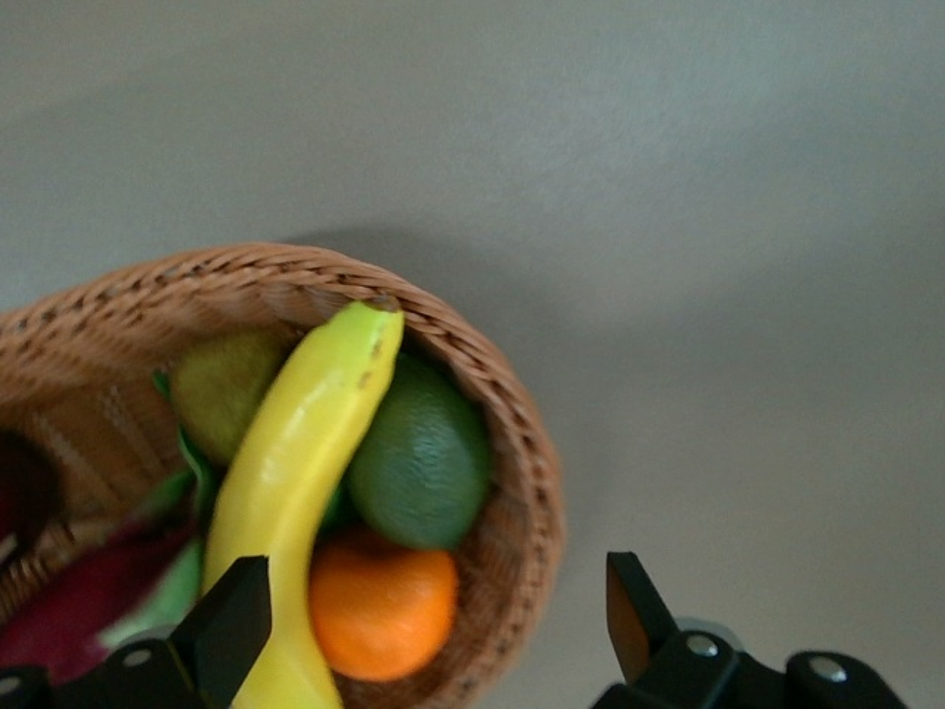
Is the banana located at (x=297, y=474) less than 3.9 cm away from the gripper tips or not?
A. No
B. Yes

A

